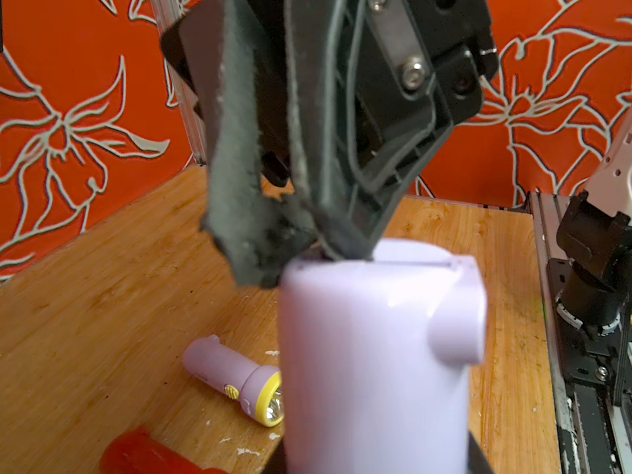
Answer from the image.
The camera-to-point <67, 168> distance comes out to 66 centimeters.
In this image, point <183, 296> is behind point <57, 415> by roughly 12 centimeters.
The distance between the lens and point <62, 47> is 62 centimeters.
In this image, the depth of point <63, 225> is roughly 66 centimeters.
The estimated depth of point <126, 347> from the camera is 46 centimeters.
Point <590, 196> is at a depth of 33 centimeters.
